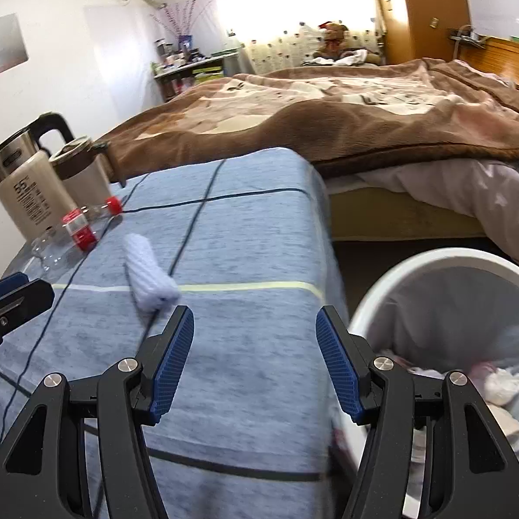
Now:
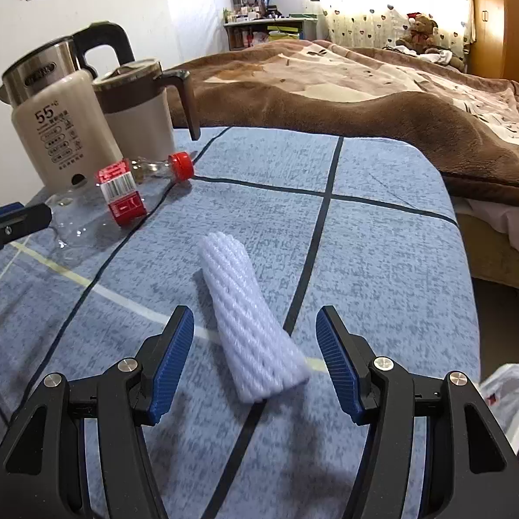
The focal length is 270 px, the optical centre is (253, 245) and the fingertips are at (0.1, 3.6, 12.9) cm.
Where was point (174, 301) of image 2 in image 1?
[114, 279]
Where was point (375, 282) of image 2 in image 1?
[224, 239]
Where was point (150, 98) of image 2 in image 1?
[88, 164]
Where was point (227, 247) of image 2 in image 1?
[138, 241]
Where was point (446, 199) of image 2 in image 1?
[298, 177]
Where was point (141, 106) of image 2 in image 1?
[83, 171]
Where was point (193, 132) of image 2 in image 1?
[121, 183]
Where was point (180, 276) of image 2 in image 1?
[116, 266]
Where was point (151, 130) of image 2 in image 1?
[93, 187]
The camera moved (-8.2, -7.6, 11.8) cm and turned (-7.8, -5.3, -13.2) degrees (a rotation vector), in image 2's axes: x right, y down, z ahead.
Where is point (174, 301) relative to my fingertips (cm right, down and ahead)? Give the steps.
Match in image 1: (114, 279)
Lens distortion: significant, but it mostly cancels in the depth
Corrected for the turn = (114, 279) rotated by (7.8, 5.3, 13.2) degrees = (144, 213)
Shift in y = 213 − 301 = -88 px
Pixels from centre = 213 − 245 = -32 px
Depth = (focal length × move down − pixels from centre × move ahead) / shift = (270 × (-7.6) − (-32) × 11.8) / (-88) = (-2052 − (-377.6)) / (-88) = -1674.4 / (-88) = 19.0 cm
Right of the camera ≈ -5.8 cm
Down from the camera ≈ 4.1 cm
Offset = (right, down, depth) − fingertips = (-5.8, 4.1, 19.0) − (0.1, 3.6, 12.9) = (-5.9, 0.5, 6.1) cm
Between the fingers? no
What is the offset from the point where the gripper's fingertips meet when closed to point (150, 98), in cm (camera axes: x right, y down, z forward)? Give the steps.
Match in image 1: (88, 164)
Lens distortion: too large to triangulate
Depth by eye ≈ 25.4 cm
Right of the camera ≈ -11.6 cm
Down from the camera ≈ -16.6 cm
Offset = (right, down, depth) − fingertips = (-11.6, -16.6, 25.4) − (0.1, 3.6, 12.9) = (-11.7, -20.2, 12.5) cm
Between the fingers? no
